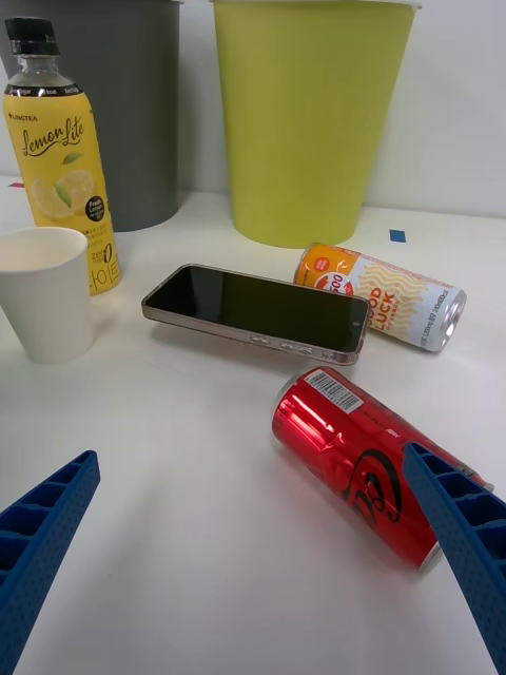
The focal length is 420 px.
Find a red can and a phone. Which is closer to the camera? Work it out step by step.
Red can: pixel (357, 446), depth ≈ 19.5 cm
Phone: pixel (245, 308), depth ≈ 30.5 cm
Compare the depths: 19.5 < 30.5
Closer to the camera: red can
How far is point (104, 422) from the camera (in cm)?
26.4
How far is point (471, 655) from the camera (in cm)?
17.0
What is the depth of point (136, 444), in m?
0.251
